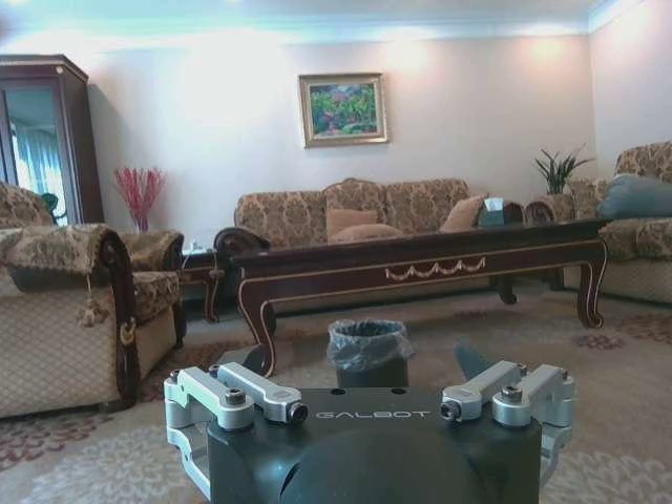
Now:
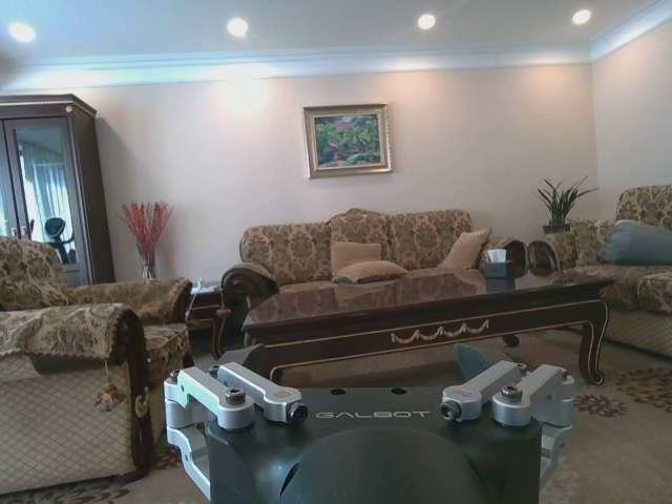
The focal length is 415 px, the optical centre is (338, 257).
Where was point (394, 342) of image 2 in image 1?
[388, 278]
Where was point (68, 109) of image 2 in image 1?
[59, 70]
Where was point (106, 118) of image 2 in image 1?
[98, 84]
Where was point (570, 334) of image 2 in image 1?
[568, 293]
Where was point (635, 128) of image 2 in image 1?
[633, 97]
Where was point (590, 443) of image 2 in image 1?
[589, 369]
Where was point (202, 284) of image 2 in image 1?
[194, 245]
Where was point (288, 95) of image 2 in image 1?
[283, 62]
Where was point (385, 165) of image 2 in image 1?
[381, 135]
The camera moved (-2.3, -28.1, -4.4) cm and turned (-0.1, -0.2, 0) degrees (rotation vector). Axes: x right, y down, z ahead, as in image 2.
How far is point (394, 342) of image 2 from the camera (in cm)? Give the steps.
Match in image 1: (388, 278)
Lens distortion: small
Corrected for the turn = (388, 278) rotated by (0.1, 0.2, 0) degrees = (389, 277)
Parallax in y = 277 - 342 = -65 px
Pixels from centre = 277 - 257 = 20 px
Depth = (focal length * move down - pixels from centre * move ahead) / parallax = (415 * (-28.1) - 20 * (-4.4)) / (-65) = (-11661.5 - (-88)) / (-65) = -11573.5 / (-65) = 178.1 cm
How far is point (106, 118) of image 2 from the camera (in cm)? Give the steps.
Match in image 1: (98, 84)
Lens distortion: small
Corrected for the turn = (98, 84) rotated by (0.1, 0.2, 0) degrees = (100, 83)
Parallax in y = 83 - 118 = -35 px
Pixels from centre = 83 - 257 = -174 px
Depth = (focal length * move down - pixels from centre * move ahead) / parallax = (415 * (-28.1) - (-174) * (-4.4)) / (-35) = (-11661.5 - 765.6) / (-35) = -12427.1 / (-35) = 355.1 cm
